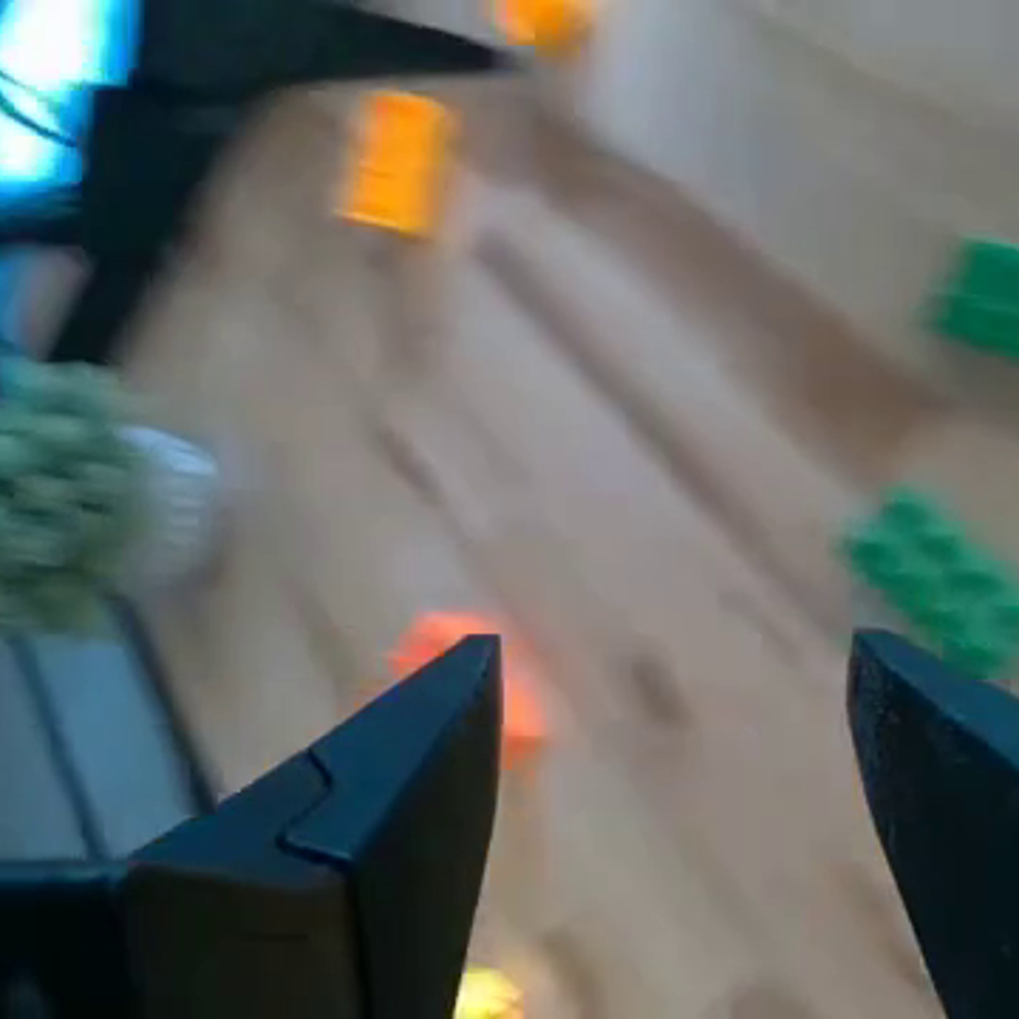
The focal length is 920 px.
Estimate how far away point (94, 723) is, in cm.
59.0
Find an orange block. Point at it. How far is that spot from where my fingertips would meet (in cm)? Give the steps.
Where the fingertips would meet: pixel (687, 668), depth ≈ 10.9 cm
Orange block: pixel (394, 182), depth ≈ 45.5 cm
Forward = object depth - fingertip depth = 45.5 - 10.9 = 34.6 cm
Right of the fingertips ≈ -11.1 cm
Down from the fingertips ≈ -18.1 cm
Distance = √(forward² + right² + down²) = √(34.6² + (-11.1)² + (-18.1)²) = 40.6 cm
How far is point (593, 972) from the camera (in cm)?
36.3
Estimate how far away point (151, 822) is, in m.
0.54
